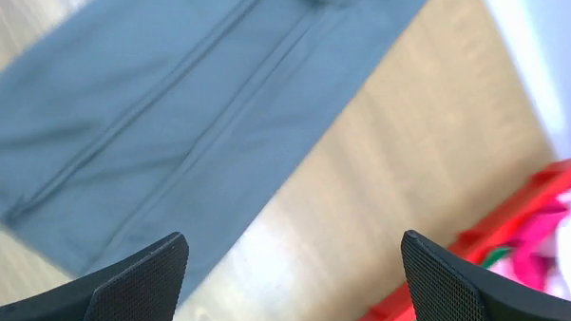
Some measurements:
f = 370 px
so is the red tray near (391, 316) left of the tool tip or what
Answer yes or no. No
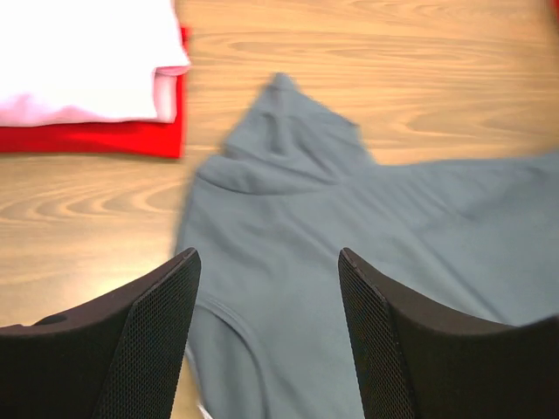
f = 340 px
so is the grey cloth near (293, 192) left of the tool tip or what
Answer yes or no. No
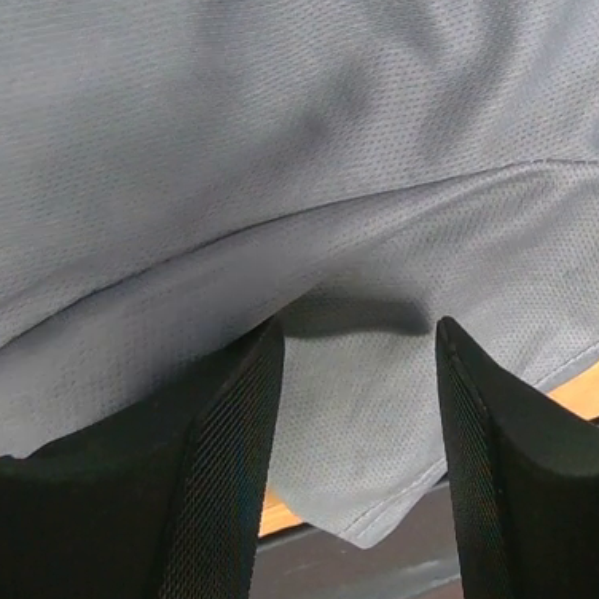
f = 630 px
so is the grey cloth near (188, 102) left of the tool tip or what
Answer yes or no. Yes
